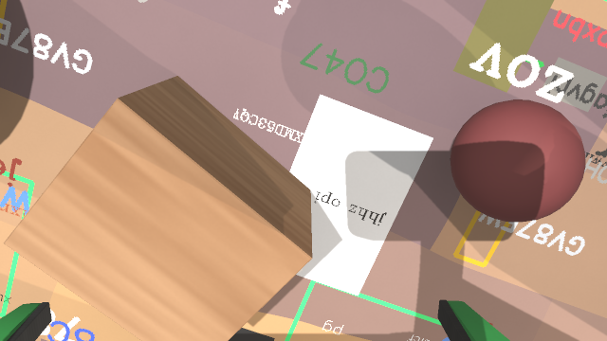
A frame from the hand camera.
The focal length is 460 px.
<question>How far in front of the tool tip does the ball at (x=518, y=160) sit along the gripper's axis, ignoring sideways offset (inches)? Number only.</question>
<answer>0.5</answer>
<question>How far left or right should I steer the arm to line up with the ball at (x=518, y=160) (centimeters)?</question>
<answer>7.8 right</answer>
